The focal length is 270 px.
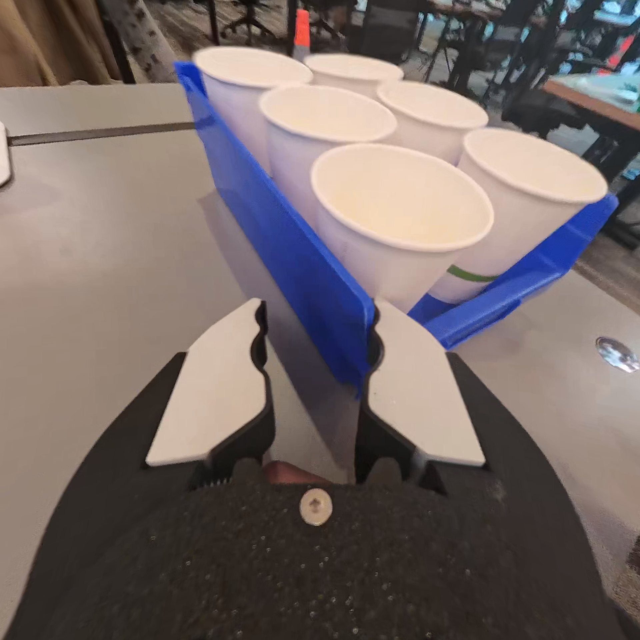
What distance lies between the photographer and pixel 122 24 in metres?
1.528

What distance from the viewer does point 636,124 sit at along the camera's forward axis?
0.865 metres

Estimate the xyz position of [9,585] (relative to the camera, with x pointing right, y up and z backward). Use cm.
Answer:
(-13.3, -11.4, -11.5)

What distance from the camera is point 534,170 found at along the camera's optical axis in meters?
0.161

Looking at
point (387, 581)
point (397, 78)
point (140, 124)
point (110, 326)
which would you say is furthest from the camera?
point (140, 124)

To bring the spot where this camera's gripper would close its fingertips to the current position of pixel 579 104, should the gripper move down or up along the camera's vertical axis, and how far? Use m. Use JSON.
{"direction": "up", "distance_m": 0.776}

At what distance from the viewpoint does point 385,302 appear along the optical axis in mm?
119

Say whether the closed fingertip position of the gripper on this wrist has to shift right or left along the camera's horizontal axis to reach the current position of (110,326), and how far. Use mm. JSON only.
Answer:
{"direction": "left", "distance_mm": 147}

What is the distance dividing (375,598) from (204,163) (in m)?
0.400

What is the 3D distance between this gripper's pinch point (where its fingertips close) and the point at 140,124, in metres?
0.414

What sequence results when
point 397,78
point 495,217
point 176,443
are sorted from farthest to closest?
point 397,78 → point 495,217 → point 176,443

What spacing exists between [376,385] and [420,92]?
258 mm

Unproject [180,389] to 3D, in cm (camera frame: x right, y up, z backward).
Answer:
(-4.0, -2.0, -7.7)

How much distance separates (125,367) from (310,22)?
560.1cm

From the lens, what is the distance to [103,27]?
46.21 inches

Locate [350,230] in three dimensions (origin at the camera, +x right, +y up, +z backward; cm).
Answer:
(1.3, 3.8, -11.3)

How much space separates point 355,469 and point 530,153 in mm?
229

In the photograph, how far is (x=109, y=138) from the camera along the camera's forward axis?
0.333m

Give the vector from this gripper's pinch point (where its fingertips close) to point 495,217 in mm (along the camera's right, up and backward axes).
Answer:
(111, 54, -25)

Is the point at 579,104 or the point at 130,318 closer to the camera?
the point at 130,318

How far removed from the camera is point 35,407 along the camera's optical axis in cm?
15.5

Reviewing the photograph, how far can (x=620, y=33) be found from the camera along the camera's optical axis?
3533 millimetres

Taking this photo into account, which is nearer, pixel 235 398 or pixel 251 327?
pixel 235 398

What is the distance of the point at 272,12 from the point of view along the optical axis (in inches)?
161.25

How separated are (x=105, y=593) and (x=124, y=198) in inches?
12.97

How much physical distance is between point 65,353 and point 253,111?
214mm

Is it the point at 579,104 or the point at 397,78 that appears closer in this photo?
the point at 397,78
